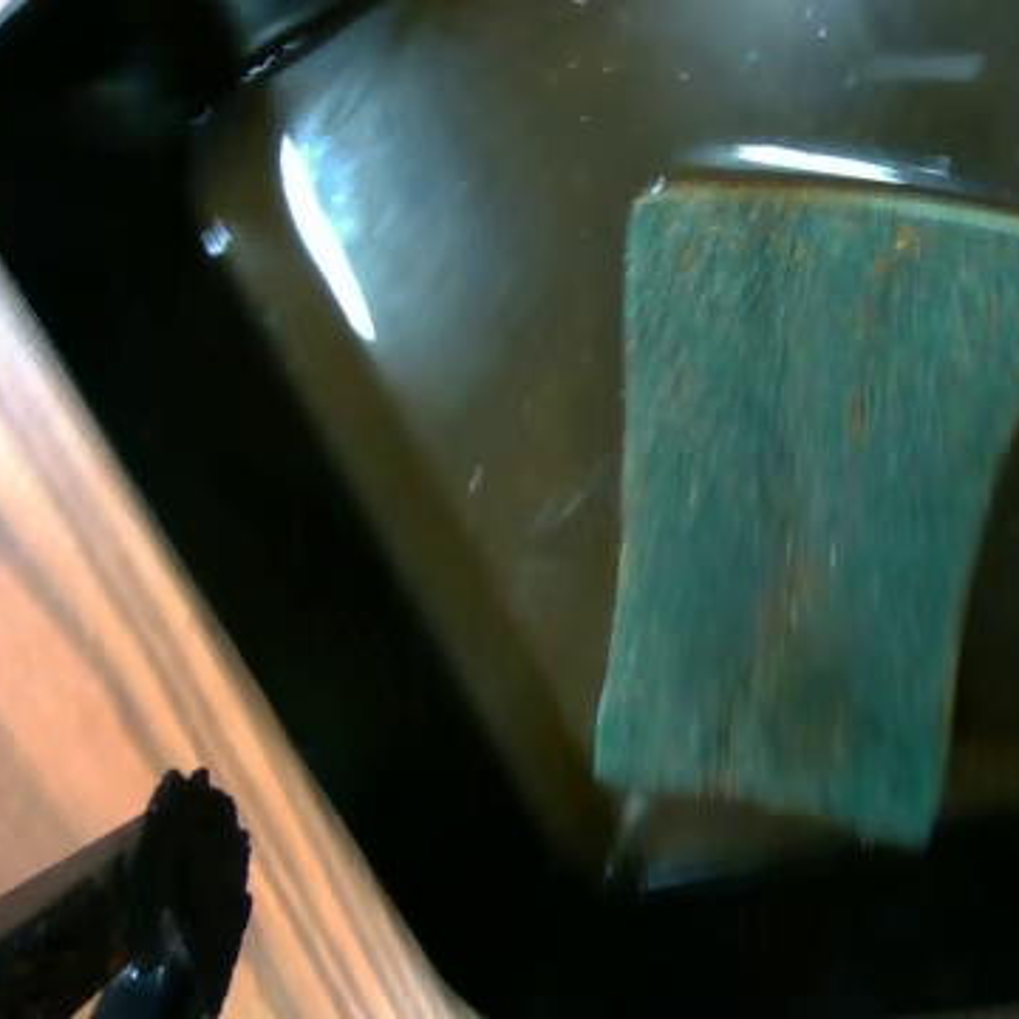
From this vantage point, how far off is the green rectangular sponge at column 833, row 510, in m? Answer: 0.135 metres
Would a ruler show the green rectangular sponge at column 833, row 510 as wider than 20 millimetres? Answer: yes
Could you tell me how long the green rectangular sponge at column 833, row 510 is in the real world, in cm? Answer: 10.6 centimetres
